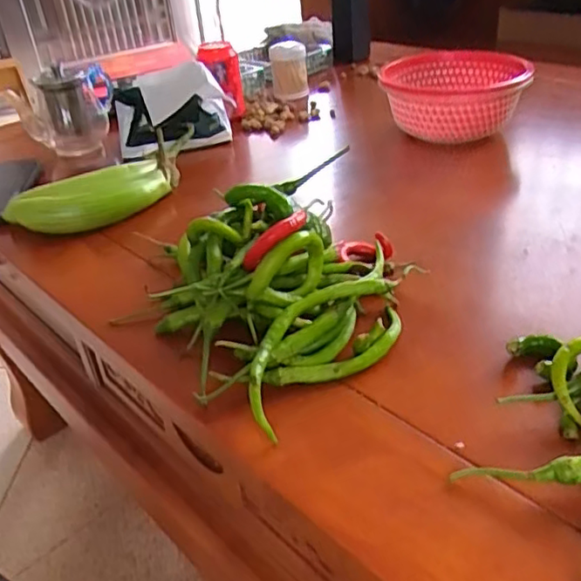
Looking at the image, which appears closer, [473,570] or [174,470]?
[473,570]

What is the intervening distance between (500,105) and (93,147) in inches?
19.95

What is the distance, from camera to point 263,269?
0.410 meters

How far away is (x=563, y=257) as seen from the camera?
0.511m

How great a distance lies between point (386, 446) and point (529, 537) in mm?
88

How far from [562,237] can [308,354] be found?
275 millimetres

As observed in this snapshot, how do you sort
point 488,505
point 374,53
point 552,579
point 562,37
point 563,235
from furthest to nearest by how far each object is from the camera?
point 562,37, point 374,53, point 563,235, point 488,505, point 552,579

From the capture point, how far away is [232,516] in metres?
0.537

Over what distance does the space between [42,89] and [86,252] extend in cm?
30.2

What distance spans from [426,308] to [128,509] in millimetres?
697

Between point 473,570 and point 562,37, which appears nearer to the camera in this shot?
point 473,570

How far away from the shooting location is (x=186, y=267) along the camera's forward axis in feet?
1.492

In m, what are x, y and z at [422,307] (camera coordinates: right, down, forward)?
(0.102, 0.013, 0.469)

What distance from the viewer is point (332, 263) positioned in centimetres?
48.1

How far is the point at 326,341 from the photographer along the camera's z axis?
0.424m

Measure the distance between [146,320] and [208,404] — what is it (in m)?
0.119

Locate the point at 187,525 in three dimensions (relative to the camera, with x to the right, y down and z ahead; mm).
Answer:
(-103, 236, 622)

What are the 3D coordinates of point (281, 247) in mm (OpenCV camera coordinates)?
(-6, -29, 409)

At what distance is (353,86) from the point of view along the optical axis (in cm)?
103.7

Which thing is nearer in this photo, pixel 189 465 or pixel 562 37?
pixel 189 465

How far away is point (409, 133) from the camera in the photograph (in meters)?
0.743

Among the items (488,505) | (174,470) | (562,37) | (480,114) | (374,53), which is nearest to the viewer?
(488,505)

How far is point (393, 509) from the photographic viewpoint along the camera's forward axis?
32.4 centimetres
